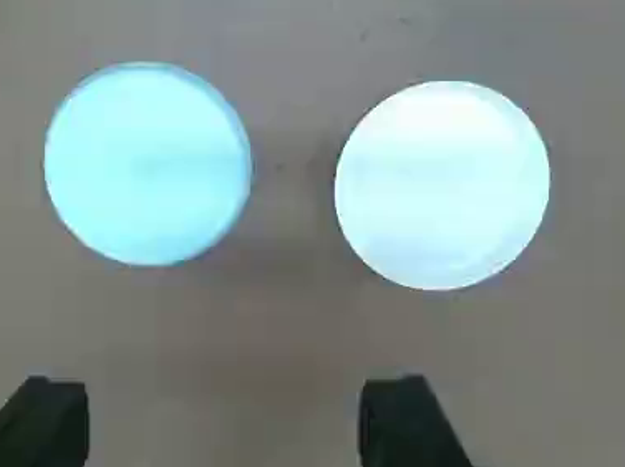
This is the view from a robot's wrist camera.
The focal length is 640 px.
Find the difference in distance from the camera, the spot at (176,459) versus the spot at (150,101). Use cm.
13.3
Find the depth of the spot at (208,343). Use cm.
60.8
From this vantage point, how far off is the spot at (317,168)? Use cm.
56.5
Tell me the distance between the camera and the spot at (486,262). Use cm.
58.5
